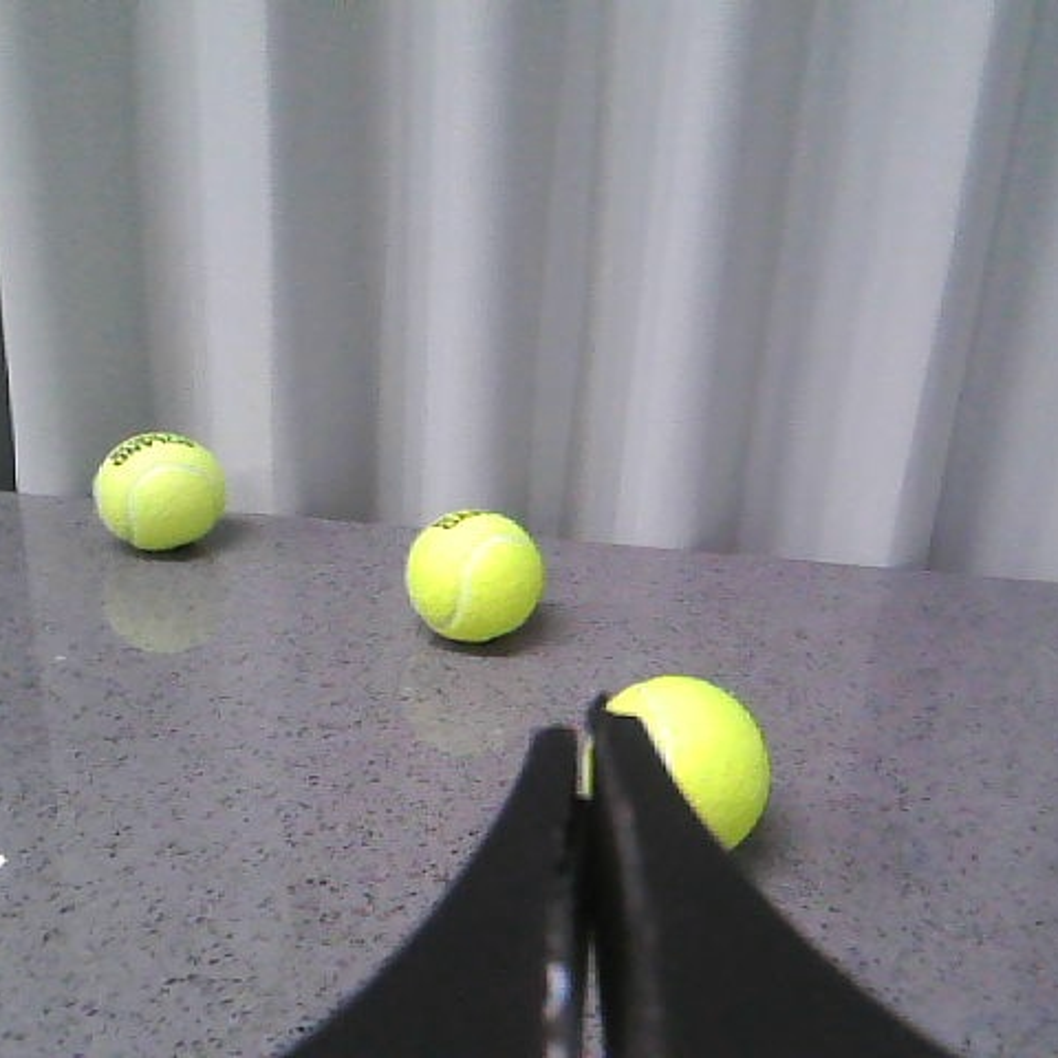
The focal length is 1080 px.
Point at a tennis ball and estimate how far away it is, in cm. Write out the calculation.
Location: (472, 563)
Edge pixels: (406, 576), (543, 576)
Apparent size = 543 - 406 = 137 px
Actual size ≈ 6.7 cm
Depth = focal length · actual size / apparent size = 1080 · 6.7 / 137 = 52.8 cm
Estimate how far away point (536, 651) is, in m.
0.547
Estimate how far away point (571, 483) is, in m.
0.715
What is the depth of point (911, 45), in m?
0.603
